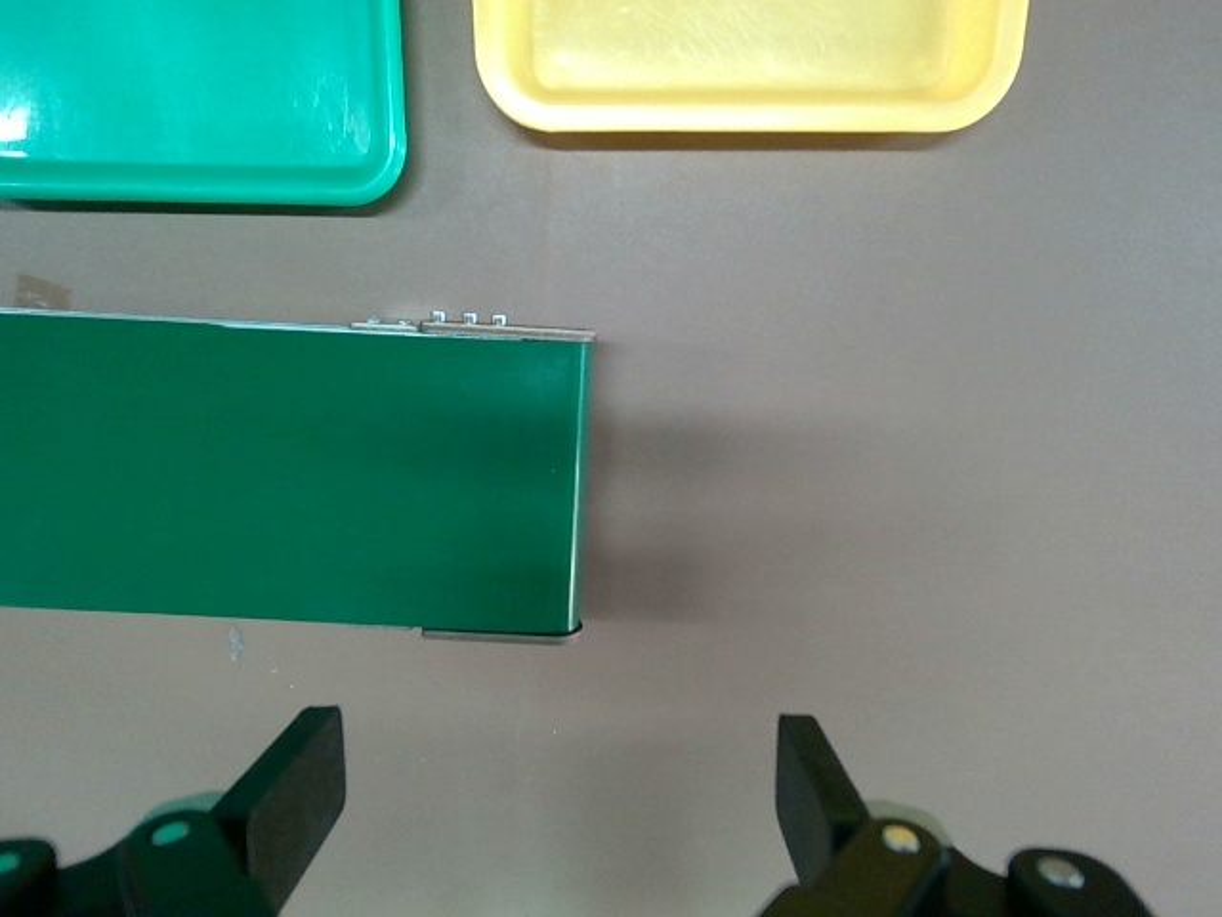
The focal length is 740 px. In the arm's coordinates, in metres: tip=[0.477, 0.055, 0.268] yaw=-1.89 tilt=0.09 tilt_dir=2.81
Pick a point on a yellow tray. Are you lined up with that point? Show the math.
Yellow tray: pixel (566, 65)
Where the gripper would land: (592, 468)
Offset right in the picture ≈ -0.009 m
Offset up in the picture ≈ 0.214 m
Picture right, in the arm's axes = (cos(yaw), sin(yaw)) = (cos(-1.89), sin(-1.89)) = (-0.314, -0.949)
Picture up, in the arm's axes = (-sin(yaw), cos(yaw)) = (0.949, -0.314)
Move = offset right · picture right + offset up · picture up = -0.009 · (-0.314, -0.949) + 0.214 · (0.949, -0.314) = (0.206, -0.059) m
Goal = tip + move = (0.477, 0.055) + (0.206, -0.059) = (0.683, -0.004) m
Distance to move = √(0.206² + (-0.059)²) = 0.214 m
Lined up (within 0.02 m)? 0.214 ≥ 0.02, so no
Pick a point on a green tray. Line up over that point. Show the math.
Green tray: pixel (298, 472)
Where the gripper would land: (592, 468)
Offset right in the picture ≈ -0.141 m
Offset up in the picture ≈ 0.016 m
Picture right, in the arm's axes = (cos(yaw), sin(yaw)) = (cos(-1.89), sin(-1.89)) = (-0.314, -0.949)
Picture up, in the arm's axes = (-sin(yaw), cos(yaw)) = (0.949, -0.314)
Move = offset right · picture right + offset up · picture up = -0.141 · (-0.314, -0.949) + 0.016 · (0.949, -0.314) = (0.059, 0.129) m
Goal = tip + move = (0.477, 0.055) + (0.059, 0.129) = (0.536, 0.184) m
Distance to move = √(0.059² + 0.129²) = 0.142 m
Already lined up (within 0.02 m)? 0.142 ≥ 0.02, so no
